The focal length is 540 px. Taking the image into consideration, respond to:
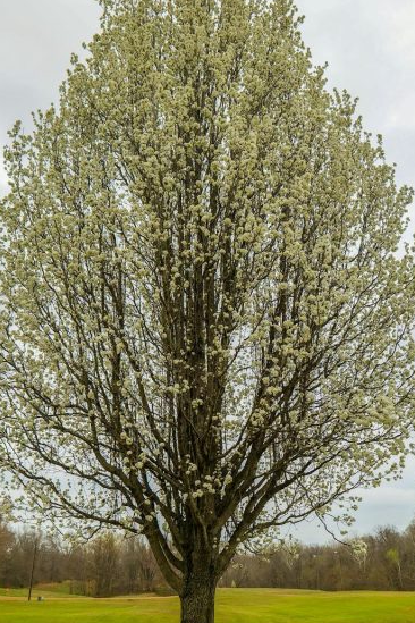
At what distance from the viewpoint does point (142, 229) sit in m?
11.1

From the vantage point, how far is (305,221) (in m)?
12.6

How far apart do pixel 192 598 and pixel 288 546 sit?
2798 millimetres

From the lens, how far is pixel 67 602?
60395mm

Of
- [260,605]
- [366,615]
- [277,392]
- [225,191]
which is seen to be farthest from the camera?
[260,605]

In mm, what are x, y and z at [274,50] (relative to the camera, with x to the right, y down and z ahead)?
(1571, -6084, 13437)

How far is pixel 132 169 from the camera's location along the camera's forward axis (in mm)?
12080

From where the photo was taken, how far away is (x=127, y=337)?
1118 cm

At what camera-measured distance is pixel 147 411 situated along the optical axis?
35.6 feet

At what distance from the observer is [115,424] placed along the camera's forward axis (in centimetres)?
1067

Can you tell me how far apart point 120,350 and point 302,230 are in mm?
4959

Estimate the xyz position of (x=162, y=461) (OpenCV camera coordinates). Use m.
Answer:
(-0.96, 3.21, 11.39)

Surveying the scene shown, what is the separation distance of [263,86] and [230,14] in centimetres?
259

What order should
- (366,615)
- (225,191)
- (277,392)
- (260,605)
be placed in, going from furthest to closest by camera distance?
(260,605), (366,615), (225,191), (277,392)

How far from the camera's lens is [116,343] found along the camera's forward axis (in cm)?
1036

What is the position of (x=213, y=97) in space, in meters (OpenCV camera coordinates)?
(0.13, -4.77, 12.69)

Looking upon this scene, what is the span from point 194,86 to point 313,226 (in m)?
4.27

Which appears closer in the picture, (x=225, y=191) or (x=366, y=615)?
(x=225, y=191)

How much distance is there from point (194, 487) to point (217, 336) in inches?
125

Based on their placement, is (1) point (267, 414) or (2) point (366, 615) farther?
(2) point (366, 615)

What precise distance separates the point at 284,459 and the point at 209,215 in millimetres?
5229

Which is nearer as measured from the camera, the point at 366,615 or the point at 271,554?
the point at 271,554

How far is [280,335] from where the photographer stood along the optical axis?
11.4 metres
